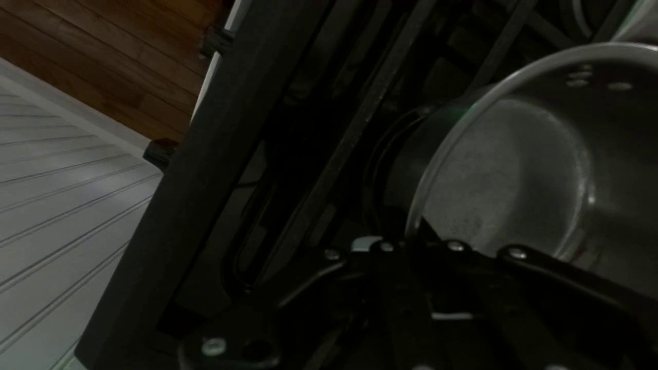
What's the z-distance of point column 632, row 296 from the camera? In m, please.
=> Measured from the camera, point column 632, row 296 is 0.100 m away.
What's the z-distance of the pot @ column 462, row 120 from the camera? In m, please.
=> Measured from the camera, the pot @ column 462, row 120 is 0.139 m away.
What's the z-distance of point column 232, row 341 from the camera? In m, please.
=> Measured from the camera, point column 232, row 341 is 0.085 m away.
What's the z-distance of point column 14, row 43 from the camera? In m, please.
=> Measured from the camera, point column 14, row 43 is 1.056 m away.
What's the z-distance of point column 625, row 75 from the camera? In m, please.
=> Measured from the camera, point column 625, row 75 is 0.156 m away.
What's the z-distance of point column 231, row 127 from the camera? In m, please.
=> Measured from the camera, point column 231, row 127 is 0.201 m away.
